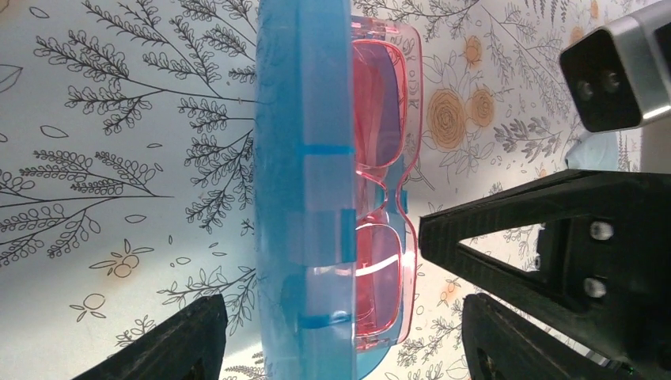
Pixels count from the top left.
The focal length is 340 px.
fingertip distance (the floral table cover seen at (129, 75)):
4 inches
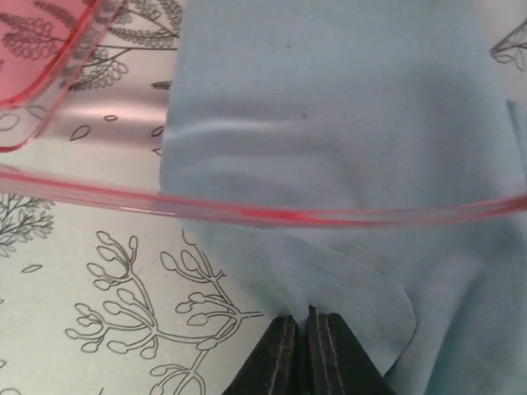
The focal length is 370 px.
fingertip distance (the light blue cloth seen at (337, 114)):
2 inches
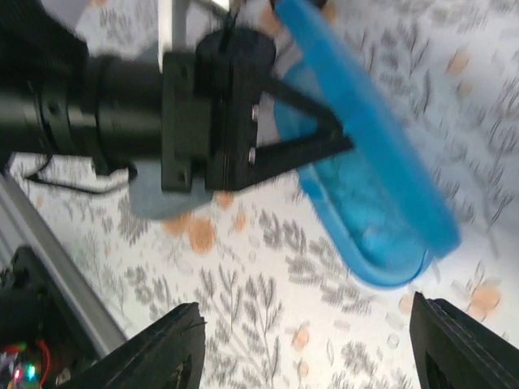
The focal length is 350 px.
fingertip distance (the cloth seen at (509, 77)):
7 inches
